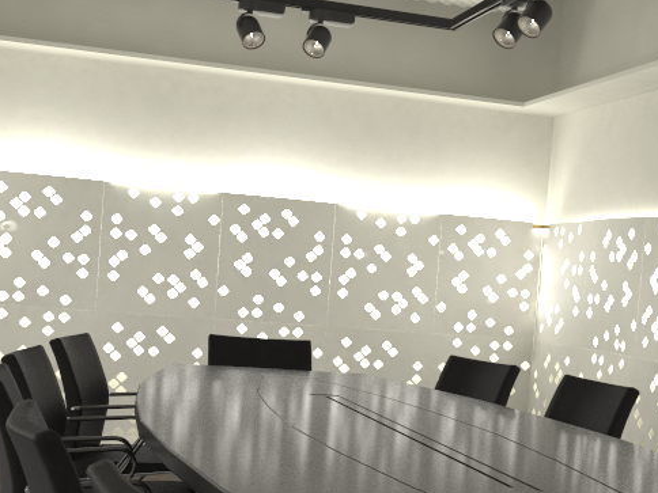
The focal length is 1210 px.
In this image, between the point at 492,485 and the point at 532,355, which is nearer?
the point at 492,485

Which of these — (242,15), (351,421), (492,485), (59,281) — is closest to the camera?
(492,485)

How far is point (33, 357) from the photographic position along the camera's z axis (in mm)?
3390

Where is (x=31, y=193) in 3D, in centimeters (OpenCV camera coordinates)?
(-145, -25, 605)

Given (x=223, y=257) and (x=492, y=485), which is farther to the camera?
(x=223, y=257)

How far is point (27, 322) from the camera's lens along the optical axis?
6.19m

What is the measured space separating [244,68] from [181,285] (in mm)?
1164

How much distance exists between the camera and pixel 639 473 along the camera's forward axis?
245 centimetres

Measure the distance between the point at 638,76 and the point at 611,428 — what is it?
2.36 m

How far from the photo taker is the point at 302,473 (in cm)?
215

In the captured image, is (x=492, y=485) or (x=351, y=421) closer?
(x=492, y=485)

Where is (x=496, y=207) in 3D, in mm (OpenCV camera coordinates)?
(944, -221, 6771)

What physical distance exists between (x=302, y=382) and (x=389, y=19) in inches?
65.3

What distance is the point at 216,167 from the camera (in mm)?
6414

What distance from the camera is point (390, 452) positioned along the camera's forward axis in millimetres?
2495

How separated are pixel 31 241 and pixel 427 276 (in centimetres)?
206

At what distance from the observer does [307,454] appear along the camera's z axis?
7.85 ft

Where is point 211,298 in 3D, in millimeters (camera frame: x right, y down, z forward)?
(-603, 269, 6254)

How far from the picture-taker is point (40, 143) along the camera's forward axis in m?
6.21

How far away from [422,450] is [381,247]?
13.3 feet

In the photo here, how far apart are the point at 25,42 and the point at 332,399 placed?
3.16 m

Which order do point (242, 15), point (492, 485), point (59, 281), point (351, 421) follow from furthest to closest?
point (59, 281) → point (242, 15) → point (351, 421) → point (492, 485)

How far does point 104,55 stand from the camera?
6.10m
